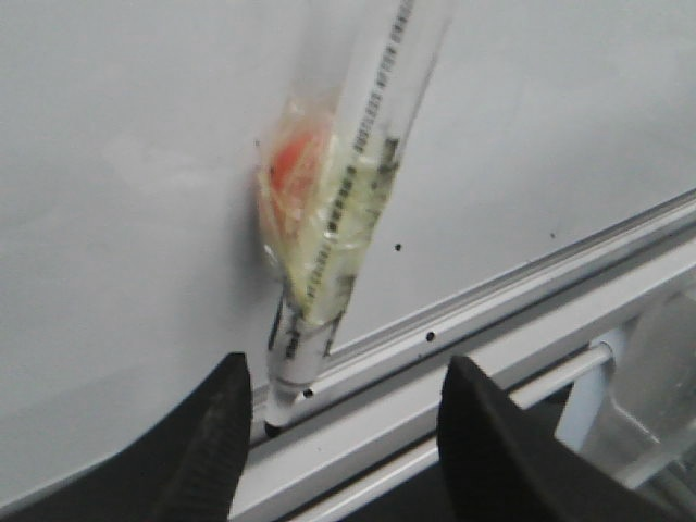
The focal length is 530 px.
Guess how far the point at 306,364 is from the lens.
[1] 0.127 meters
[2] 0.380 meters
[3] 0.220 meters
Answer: [1] 0.127 meters
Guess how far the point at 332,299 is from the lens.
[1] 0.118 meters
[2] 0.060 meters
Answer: [1] 0.118 meters
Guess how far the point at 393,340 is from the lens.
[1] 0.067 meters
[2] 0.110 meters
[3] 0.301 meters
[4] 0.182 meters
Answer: [4] 0.182 meters
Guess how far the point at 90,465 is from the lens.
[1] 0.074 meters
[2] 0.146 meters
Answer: [2] 0.146 meters
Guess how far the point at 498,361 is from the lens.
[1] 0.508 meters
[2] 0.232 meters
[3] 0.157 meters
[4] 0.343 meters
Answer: [2] 0.232 meters
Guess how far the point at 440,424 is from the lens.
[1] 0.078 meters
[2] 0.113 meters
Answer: [2] 0.113 meters
